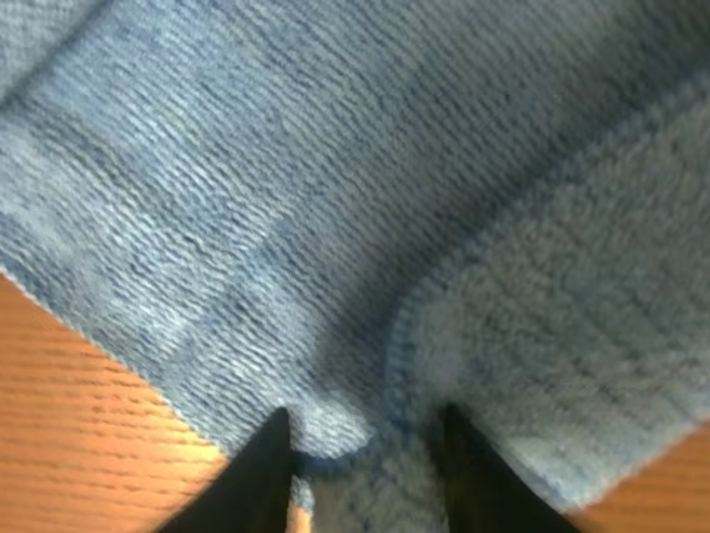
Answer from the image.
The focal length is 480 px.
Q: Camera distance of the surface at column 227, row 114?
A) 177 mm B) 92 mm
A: B
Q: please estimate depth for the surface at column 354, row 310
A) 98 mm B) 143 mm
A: A
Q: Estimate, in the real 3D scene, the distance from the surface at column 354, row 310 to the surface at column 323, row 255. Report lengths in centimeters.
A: 1.3 cm.
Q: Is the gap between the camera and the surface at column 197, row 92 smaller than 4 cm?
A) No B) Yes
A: A
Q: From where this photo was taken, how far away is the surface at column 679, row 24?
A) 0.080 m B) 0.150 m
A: A
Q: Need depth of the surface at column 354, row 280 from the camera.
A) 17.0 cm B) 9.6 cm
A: B
